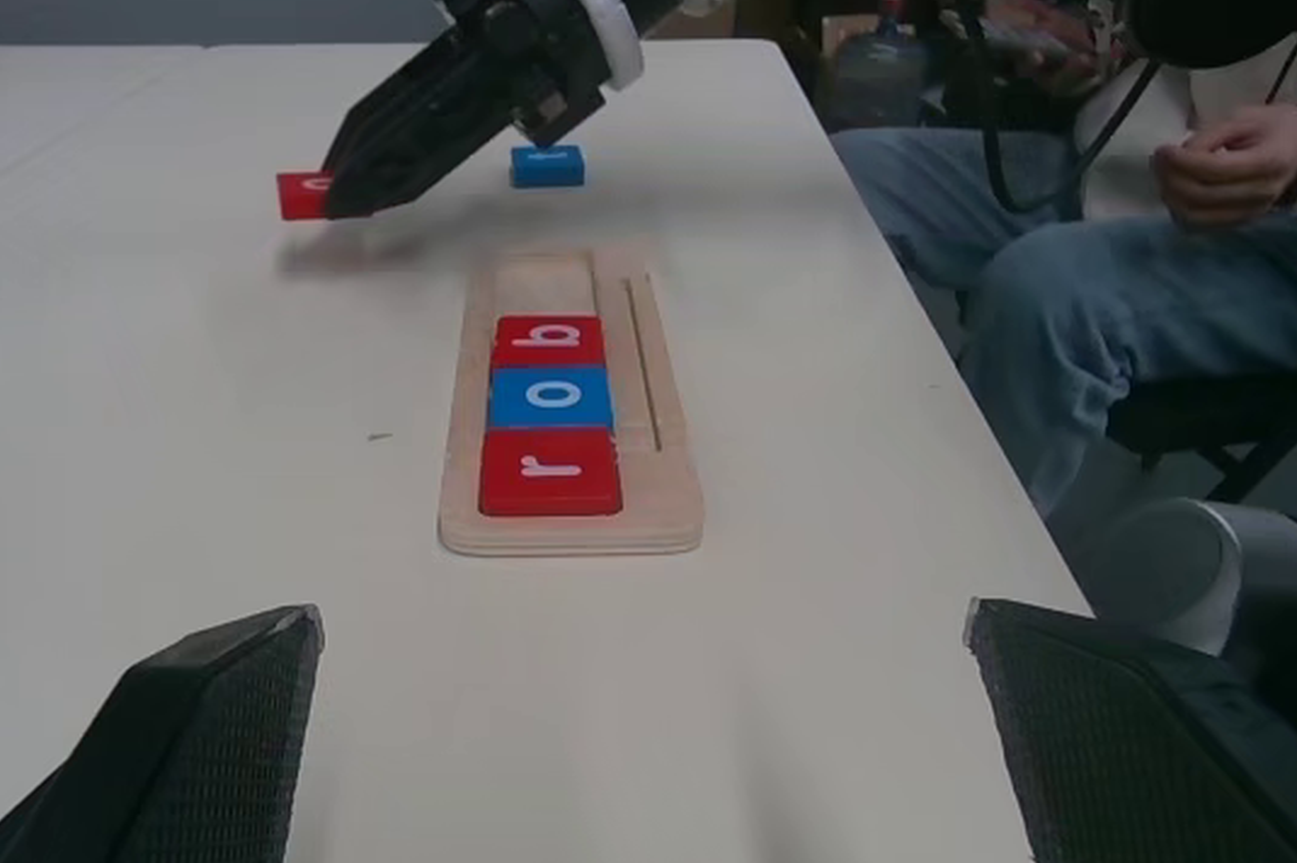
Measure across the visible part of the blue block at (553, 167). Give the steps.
True size ≈ 3.2 cm
Opposite edges: (510, 167), (583, 167)
Size in pixels = 583 − 510 = 73 px
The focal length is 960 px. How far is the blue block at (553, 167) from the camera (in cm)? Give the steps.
Depth = focal length × true size / size in pixels = 960 × 3.2 / 73 = 42.1 cm
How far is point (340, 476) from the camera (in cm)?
24.6
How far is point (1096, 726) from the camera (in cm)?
8.0
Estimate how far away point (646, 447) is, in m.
0.25
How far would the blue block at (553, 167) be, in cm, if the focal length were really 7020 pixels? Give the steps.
Depth = focal length × true size / size in pixels = 7020 × 3.2 / 73 = 307.7 cm
